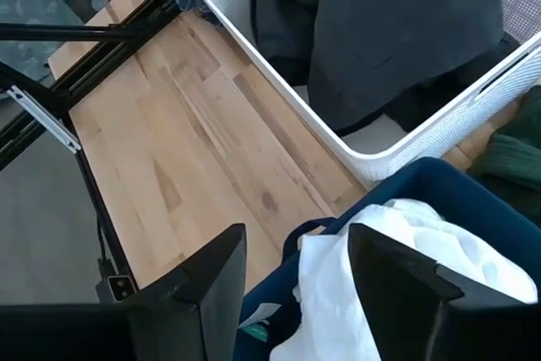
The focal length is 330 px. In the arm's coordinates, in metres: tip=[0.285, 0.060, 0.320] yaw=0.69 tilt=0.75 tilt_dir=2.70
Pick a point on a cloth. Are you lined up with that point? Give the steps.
Cloth: at (529, 166)
Where the gripper would land if lowered straight down: (376, 271)
Offset right in the image ≈ 0.163 m
Offset up in the image ≈ 0.098 m
Image right, in the arm's axes = (cos(yaw), sin(yaw)) = (cos(0.69), sin(0.69)) = (0.771, 0.637)
Image up, in the arm's axes = (-sin(yaw), cos(yaw)) = (-0.637, 0.771)
Move = offset right × image right + offset up × image up = 0.163 × (0.771, 0.637) + 0.098 × (-0.637, 0.771) = (0.063, 0.179) m
Goal = tip + move = (0.285, 0.060) + (0.063, 0.179) = (0.348, 0.239) m
Length of the move = √(0.063² + 0.179²) = 0.190 m
Lined up (within 0.02 m)? 0.190 ≥ 0.02, so no
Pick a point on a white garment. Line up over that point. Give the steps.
White garment: at (331, 337)
Where the gripper would land if lowered straight down: (376, 271)
Offset right in the image ≈ -0.023 m
Offset up in the image ≈ -0.053 m
Image right, in the arm's axes = (cos(yaw), sin(yaw)) = (cos(0.69), sin(0.69)) = (0.771, 0.637)
Image up, in the arm's axes = (-sin(yaw), cos(yaw)) = (-0.637, 0.771)
Move = offset right × image right + offset up × image up = -0.023 × (0.771, 0.637) + (-0.053) × (-0.637, 0.771) = (0.016, -0.056) m
Goal = tip + move = (0.285, 0.060) + (0.016, -0.056) = (0.301, 0.004) m
Length of the move = √(0.016² + (-0.056)²) = 0.058 m
Already lined up (within 0.02 m)? 0.058 ≥ 0.02, so no
